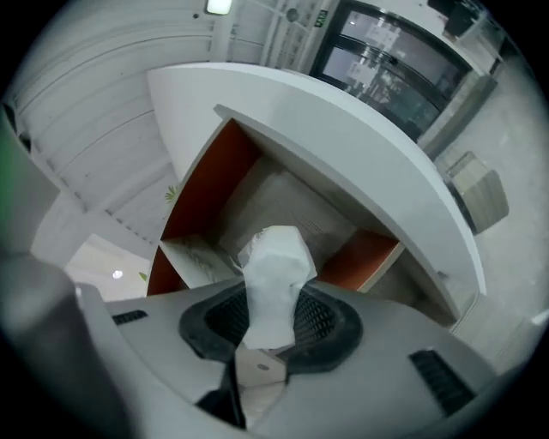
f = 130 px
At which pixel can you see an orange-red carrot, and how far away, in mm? No orange-red carrot visible.
